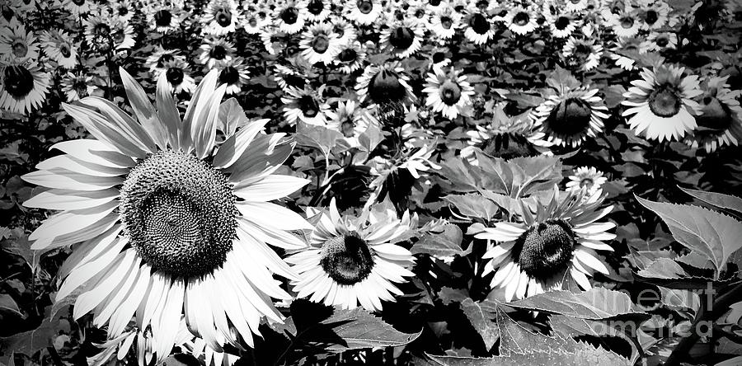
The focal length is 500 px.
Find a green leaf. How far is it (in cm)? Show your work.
Position in the image: (580, 303)
Edge pixels: (508, 303), (643, 312)
Span in the image = √((643 - 508)² + (312 - 303)²) = 135 px
Actual span ≈ 19.0 cm
Depth = focal length × actual span / span in the image = 500 × 19.0 / 135 = 70.4 cm
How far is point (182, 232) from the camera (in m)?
0.802
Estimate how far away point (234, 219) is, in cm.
80.1
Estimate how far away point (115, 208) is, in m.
0.804
